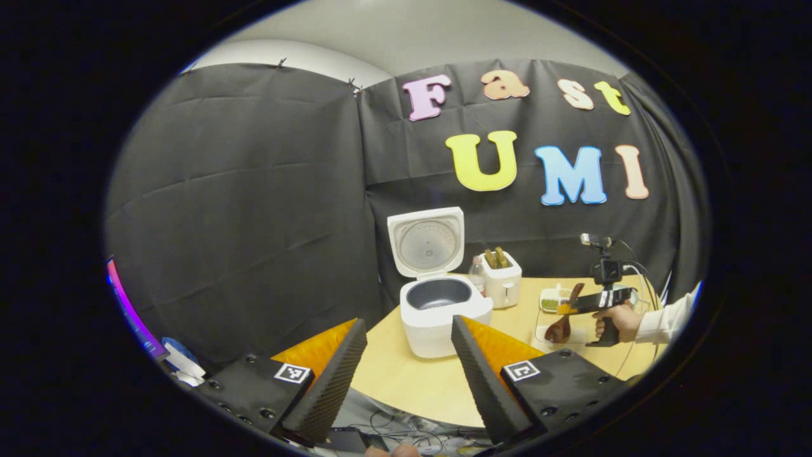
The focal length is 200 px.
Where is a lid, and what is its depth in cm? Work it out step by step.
Position in the image: (427, 232)
Opposite edges: (392, 248), (464, 238)
Apparent span = sqrt((464 - 392)**2 + (248 - 238)**2) = 73 px
Real span ~ 24.9 cm
Distance from the camera = focal length * real span / apparent span = 200 * 24.9 / 73 = 68.2 cm
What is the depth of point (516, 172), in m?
0.83
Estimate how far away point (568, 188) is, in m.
0.72
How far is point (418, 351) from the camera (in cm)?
47.2
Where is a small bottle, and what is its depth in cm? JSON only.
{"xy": [474, 273], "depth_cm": 69.6}
